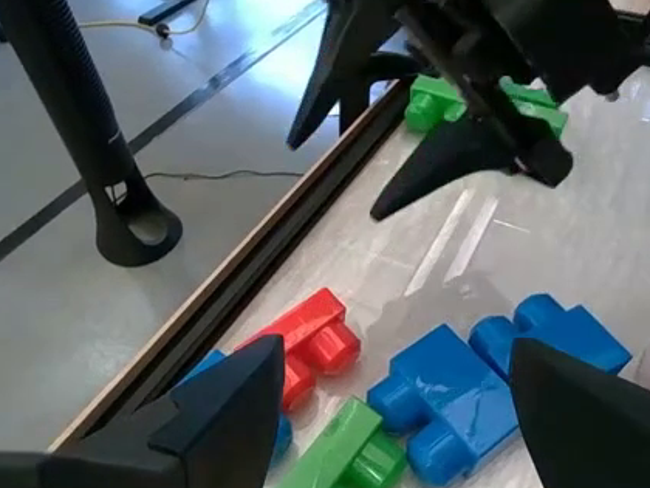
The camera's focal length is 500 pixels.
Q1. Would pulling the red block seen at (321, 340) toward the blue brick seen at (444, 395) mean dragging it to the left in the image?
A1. no

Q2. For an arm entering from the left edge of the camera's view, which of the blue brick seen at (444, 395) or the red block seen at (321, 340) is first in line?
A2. the red block

